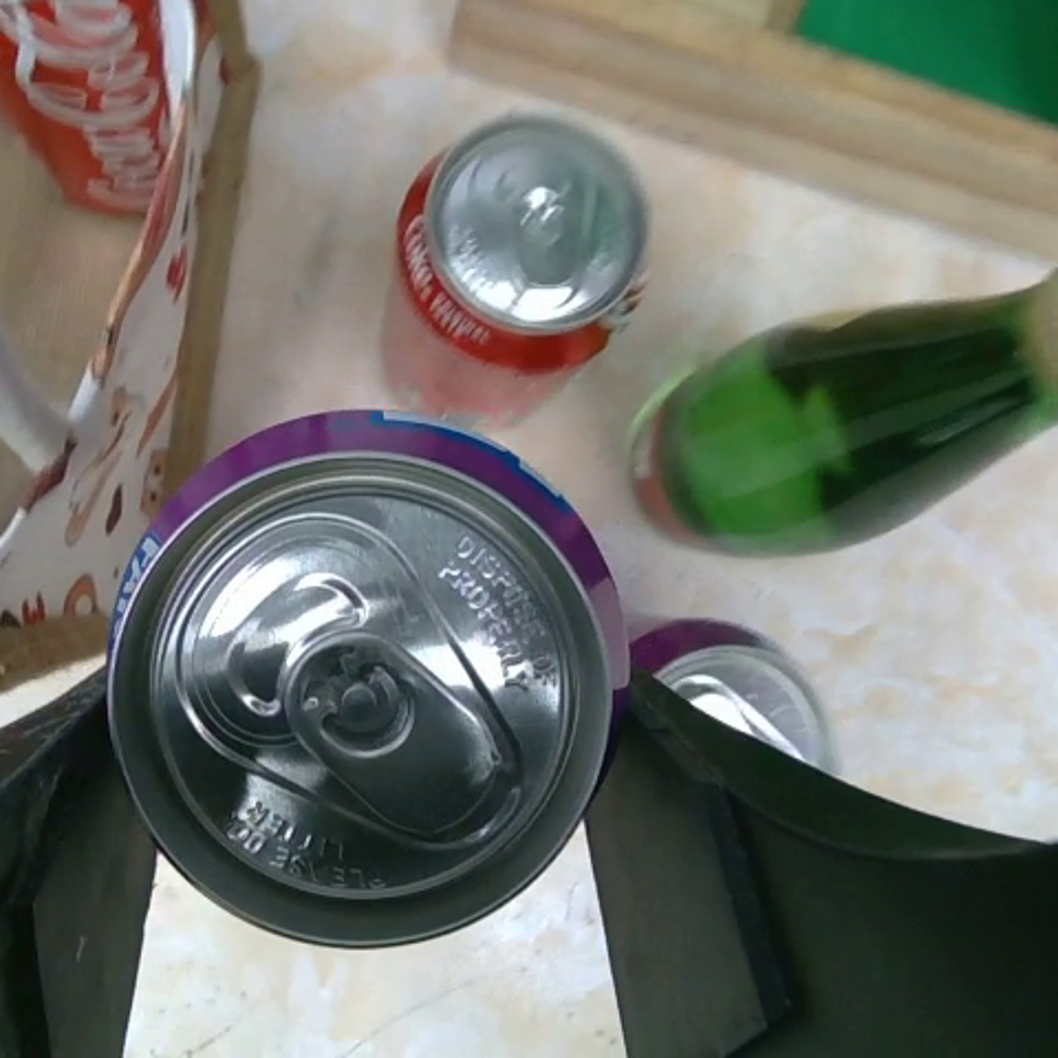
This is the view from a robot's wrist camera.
Input: Teleop here, how wide is the purple can at (369,673) so I can set the jaws in cm? A rough figure will do. Reply in plain English.
Output: To fit around the purple can at (369,673), the fingers should spread 6 centimeters.
Input: What depth would a depth sensor at the camera report for the purple can at (369,673) in cm? A rough figure will do. Reply in plain English.
Output: In this image, the depth of the purple can at (369,673) is roughly 9 centimeters.
Input: I want to know how far the red beverage can at (521,225) is from the camera. (Unit: cm) A rough figure will do. Reply in plain English.
Output: Seen from the camera, the red beverage can at (521,225) lies at a depth of 20 centimeters.
